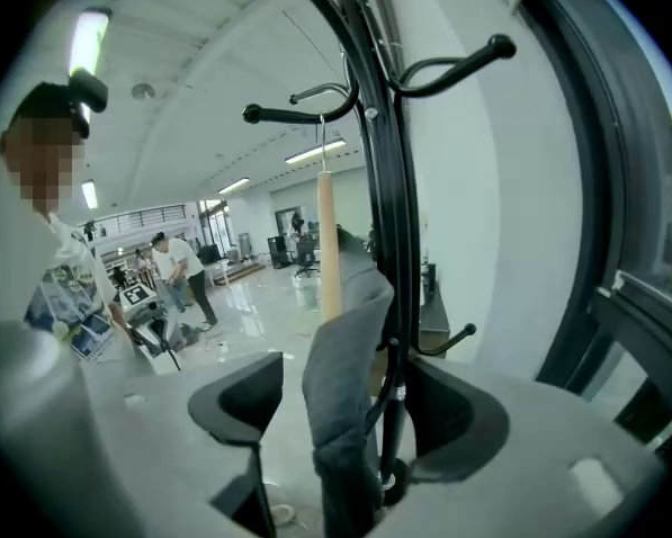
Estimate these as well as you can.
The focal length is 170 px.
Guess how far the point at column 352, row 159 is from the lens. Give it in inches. 141.4 inches, roughly.
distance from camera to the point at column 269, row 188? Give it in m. About 4.419 meters from the camera.
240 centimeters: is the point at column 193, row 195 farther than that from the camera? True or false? True
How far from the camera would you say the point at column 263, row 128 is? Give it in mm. It's 2100 millimeters away.
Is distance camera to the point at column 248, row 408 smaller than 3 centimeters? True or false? False
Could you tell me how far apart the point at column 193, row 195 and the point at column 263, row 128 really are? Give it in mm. Somewhere around 3444 millimeters.
